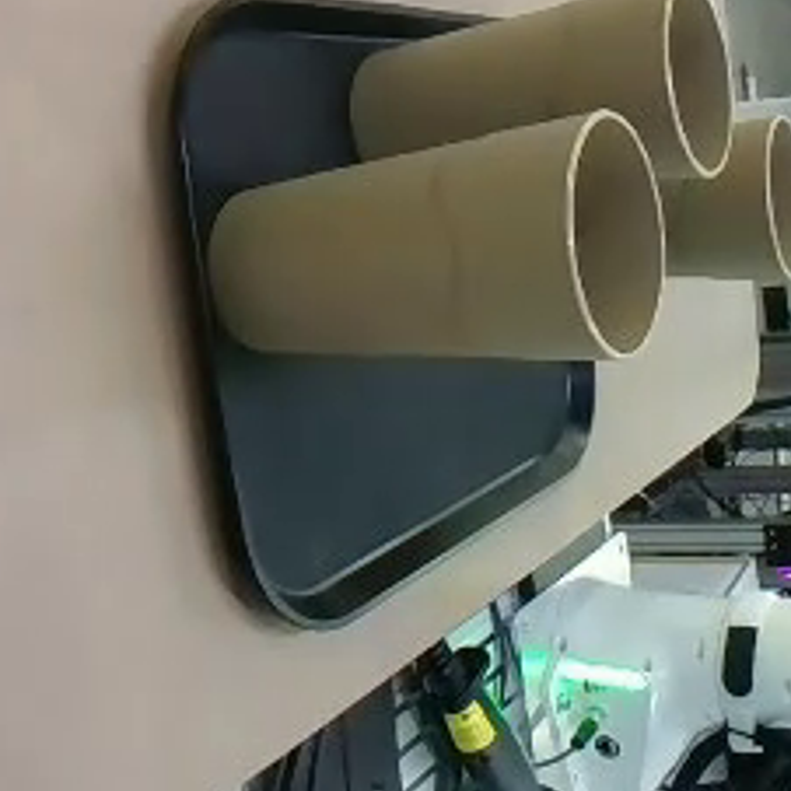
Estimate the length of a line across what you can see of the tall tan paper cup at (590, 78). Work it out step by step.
Physical span: about 16.5 cm
Endpoints: (355, 78), (729, 78)
Apparent span = 729 - 355 = 374 px
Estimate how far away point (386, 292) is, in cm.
43.0
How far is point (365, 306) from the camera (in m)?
0.436
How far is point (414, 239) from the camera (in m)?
0.420
